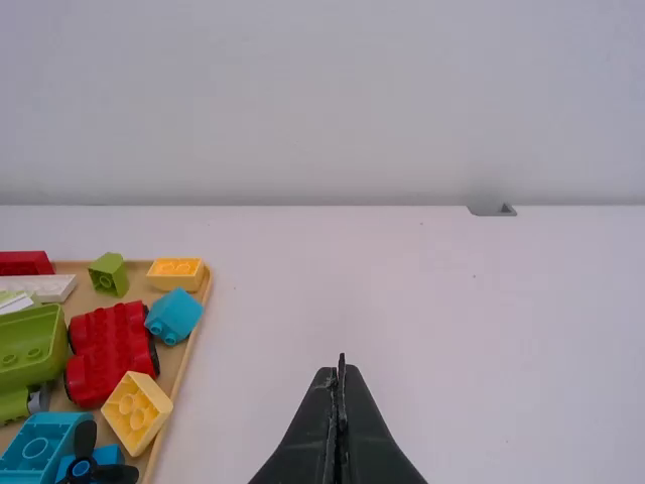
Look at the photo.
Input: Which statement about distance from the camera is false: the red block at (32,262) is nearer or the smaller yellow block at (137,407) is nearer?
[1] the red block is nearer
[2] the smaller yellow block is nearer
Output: 1
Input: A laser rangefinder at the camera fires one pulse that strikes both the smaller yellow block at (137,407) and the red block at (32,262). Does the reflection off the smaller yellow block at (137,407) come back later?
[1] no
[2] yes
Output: 1
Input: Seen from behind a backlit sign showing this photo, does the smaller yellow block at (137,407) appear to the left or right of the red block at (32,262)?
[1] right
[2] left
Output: 2
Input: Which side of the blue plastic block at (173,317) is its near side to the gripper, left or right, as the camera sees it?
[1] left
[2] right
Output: 2
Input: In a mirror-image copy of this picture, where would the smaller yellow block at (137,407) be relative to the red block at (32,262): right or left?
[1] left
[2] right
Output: 1
